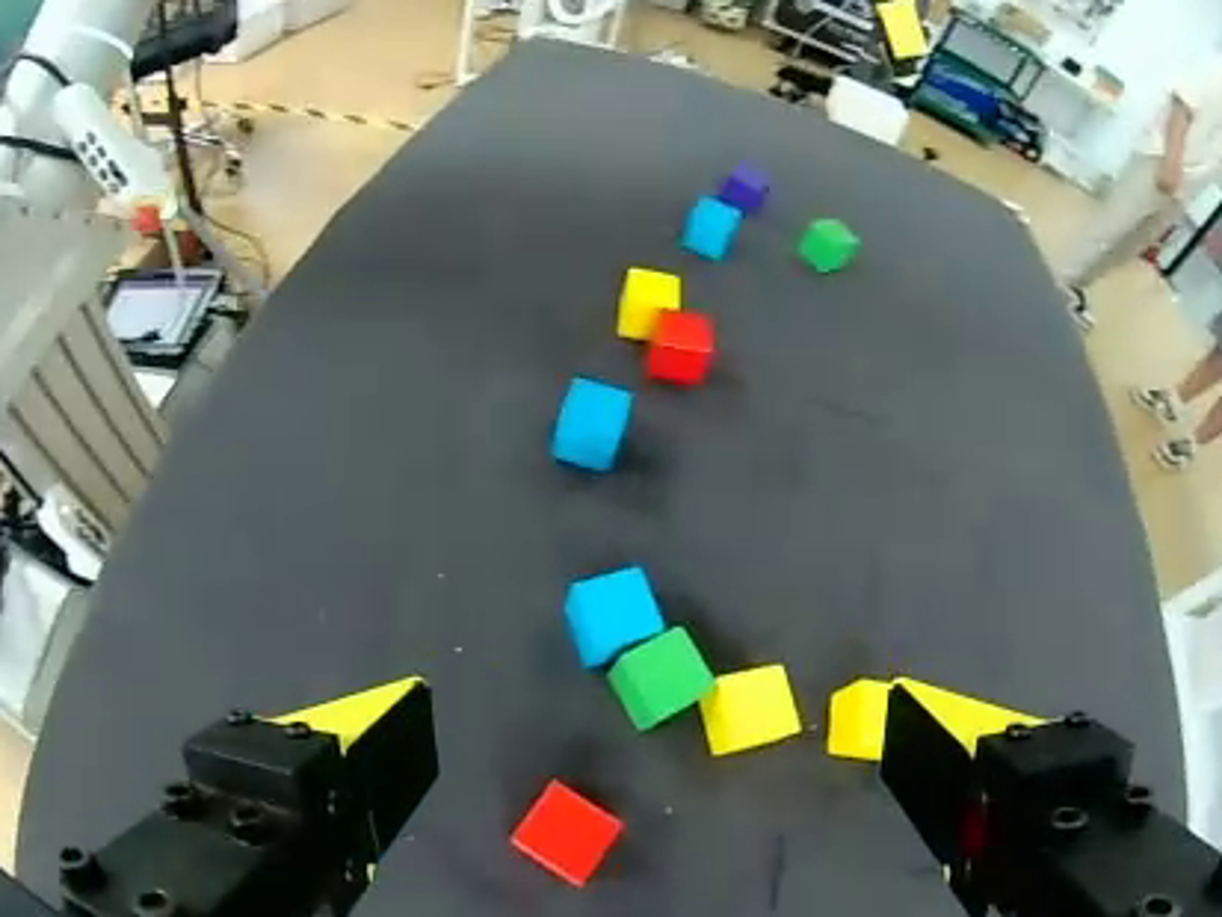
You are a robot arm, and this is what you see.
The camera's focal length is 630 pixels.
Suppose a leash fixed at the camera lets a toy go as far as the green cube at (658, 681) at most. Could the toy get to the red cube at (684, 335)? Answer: no
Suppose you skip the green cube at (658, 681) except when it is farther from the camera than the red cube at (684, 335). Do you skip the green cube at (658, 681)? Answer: yes
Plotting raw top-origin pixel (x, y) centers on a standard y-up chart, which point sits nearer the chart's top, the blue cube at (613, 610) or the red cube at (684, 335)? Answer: the blue cube
